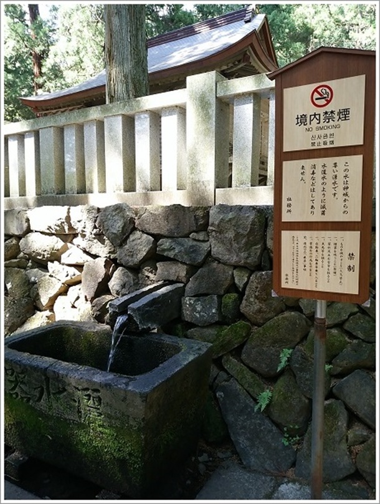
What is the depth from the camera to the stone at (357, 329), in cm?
216.2
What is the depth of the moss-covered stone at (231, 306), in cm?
257.6
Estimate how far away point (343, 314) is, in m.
2.166
